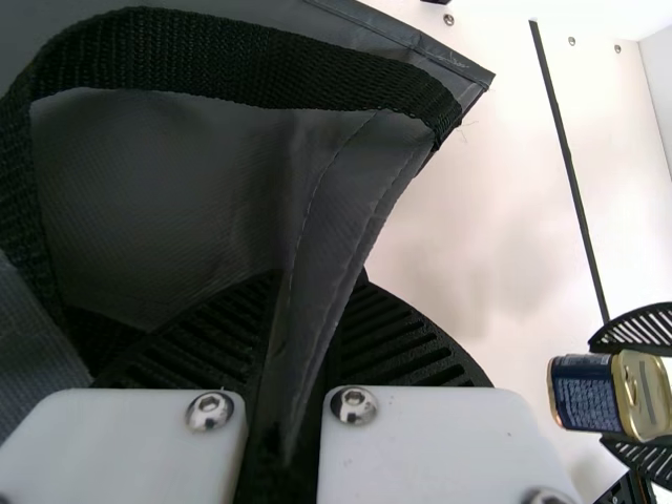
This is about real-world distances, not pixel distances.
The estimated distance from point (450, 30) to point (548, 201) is 0.232 m.
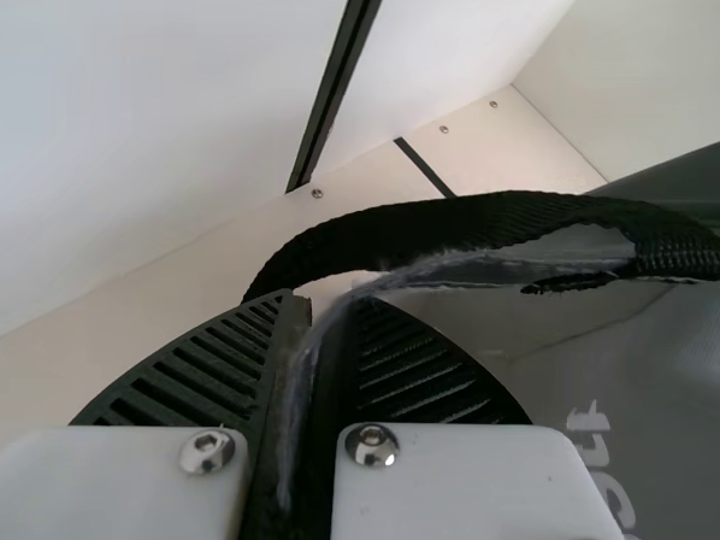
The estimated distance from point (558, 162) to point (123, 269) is 0.652 m.
